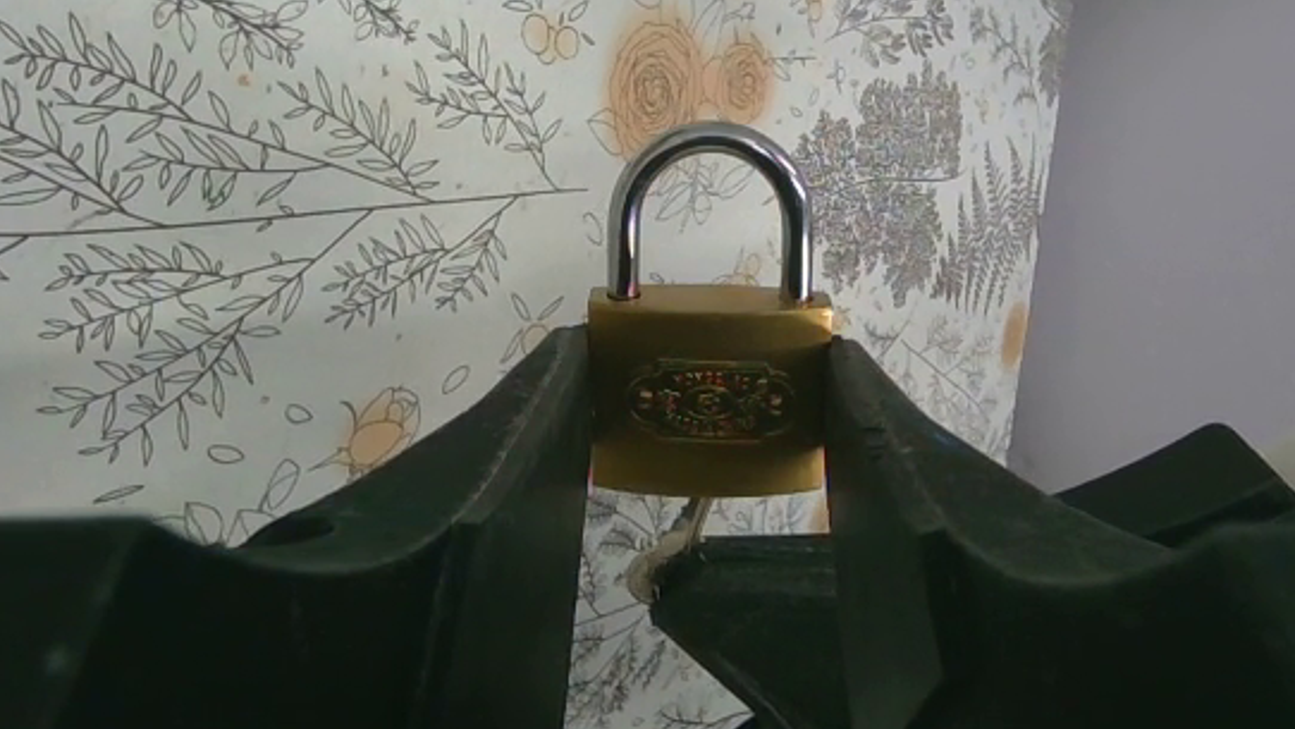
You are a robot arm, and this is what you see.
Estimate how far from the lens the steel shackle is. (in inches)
5.2
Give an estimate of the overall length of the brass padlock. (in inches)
2.1
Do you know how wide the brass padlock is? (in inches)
1.4
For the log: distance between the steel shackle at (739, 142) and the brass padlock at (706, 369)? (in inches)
1.3
